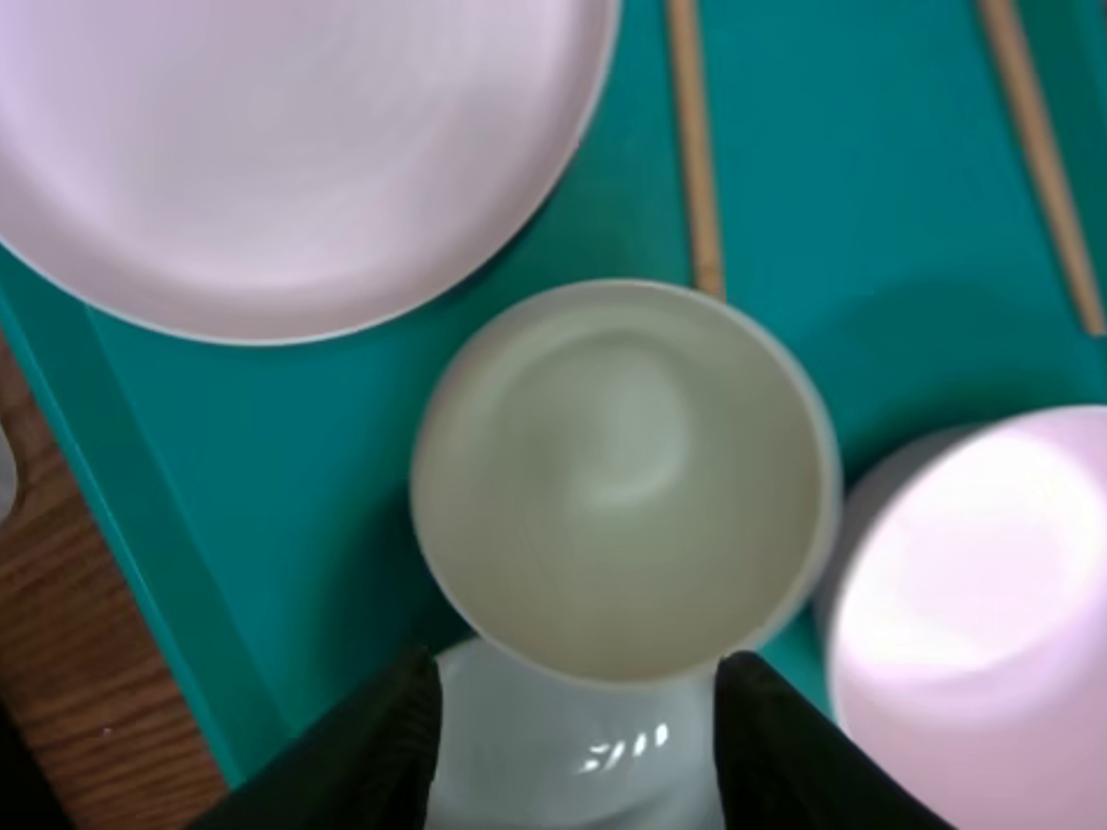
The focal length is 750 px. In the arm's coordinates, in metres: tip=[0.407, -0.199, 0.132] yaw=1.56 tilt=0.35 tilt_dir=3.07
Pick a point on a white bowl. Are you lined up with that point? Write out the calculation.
White bowl: at (586, 552)
Spot straight below the gripper: (569, 564)
Gap right in the image ≈ 0.004 m
Gap up in the image ≈ 0.002 m
Image right, in the arm's axes = (cos(yaw), sin(yaw)) = (cos(1.56), sin(1.56)) = (0.011, 1.000)
Image up, in the arm's axes = (-sin(yaw), cos(yaw)) = (-1.000, 0.011)
Move = gap right × image right + gap up × image up = 0.004 × (0.011, 1.000) + 0.002 × (-1.000, 0.011) = (-0.002, 0.004) m
Goal = tip + move = (0.407, -0.199) + (-0.002, 0.004) = (0.405, -0.195) m
Length of the move = √((-0.002)² + 0.004²) = 0.004 m
Lined up (within 0.02 m)? 0.004 < 0.02, so yes
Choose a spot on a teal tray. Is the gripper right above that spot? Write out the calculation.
Teal tray: at (234, 446)
Spot straight below the gripper: (569, 564)
Gap right in the image ≈ -0.099 m
Gap up in the image ≈ 0.010 m
Image right, in the arm's axes = (cos(yaw), sin(yaw)) = (cos(1.56), sin(1.56)) = (0.011, 1.000)
Image up, in the arm's axes = (-sin(yaw), cos(yaw)) = (-1.000, 0.011)
Move = gap right × image right + gap up × image up = -0.099 × (0.011, 1.000) + 0.010 × (-1.000, 0.011) = (-0.011, -0.099) m
Goal = tip + move = (0.407, -0.199) + (-0.011, -0.099) = (0.396, -0.298) m
Length of the move = √((-0.011)² + (-0.099)²) = 0.100 m
Lined up (within 0.02 m)? 0.100 ≥ 0.02, so no
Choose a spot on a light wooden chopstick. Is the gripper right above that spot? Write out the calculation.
Light wooden chopstick: at (1082, 291)
Spot straight below the gripper: (569, 564)
Gap right in the image ≈ 0.150 m
Gap up in the image ≈ 0.059 m
Image right, in the arm's axes = (cos(yaw), sin(yaw)) = (cos(1.56), sin(1.56)) = (0.011, 1.000)
Image up, in the arm's axes = (-sin(yaw), cos(yaw)) = (-1.000, 0.011)
Move = gap right × image right + gap up × image up = 0.150 × (0.011, 1.000) + 0.059 × (-1.000, 0.011) = (-0.057, 0.151) m
Goal = tip + move = (0.407, -0.199) + (-0.057, 0.151) = (0.350, -0.048) m
Length of the move = √((-0.057)² + 0.151²) = 0.161 m
Lined up (within 0.02 m)? 0.161 ≥ 0.02, so no
